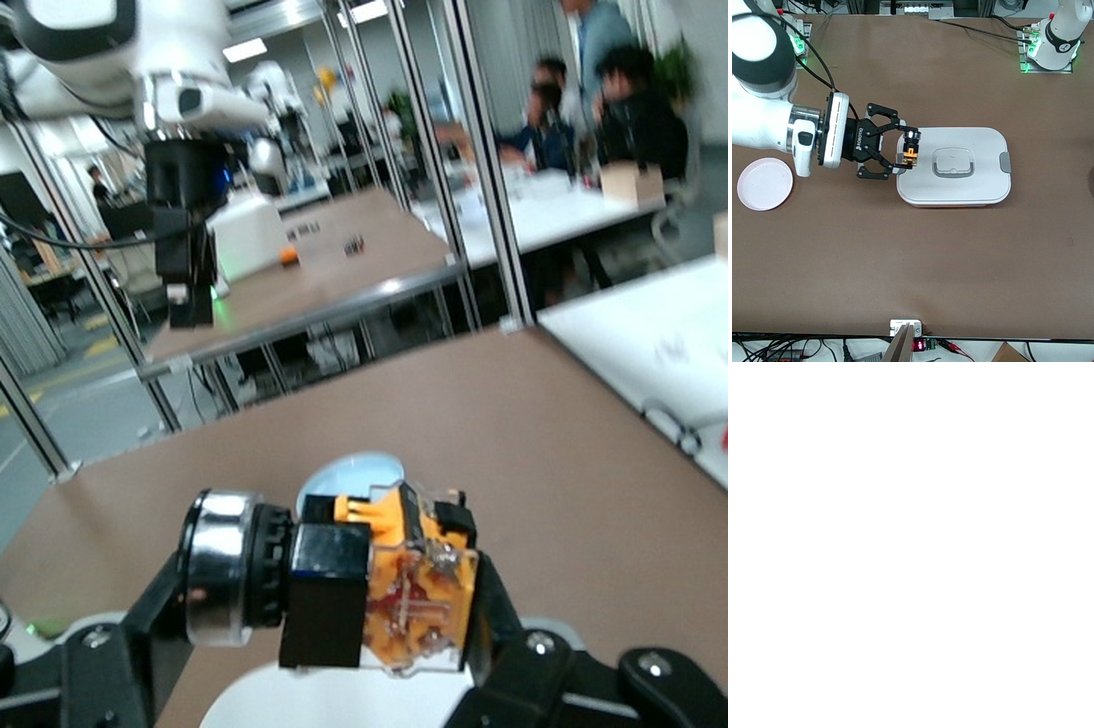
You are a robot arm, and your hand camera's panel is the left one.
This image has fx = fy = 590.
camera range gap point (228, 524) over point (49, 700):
1.2 in.
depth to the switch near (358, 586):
4.9 in.
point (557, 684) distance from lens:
3.9 in.
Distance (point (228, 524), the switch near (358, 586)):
1.3 in.
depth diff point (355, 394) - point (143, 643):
46.4 in.
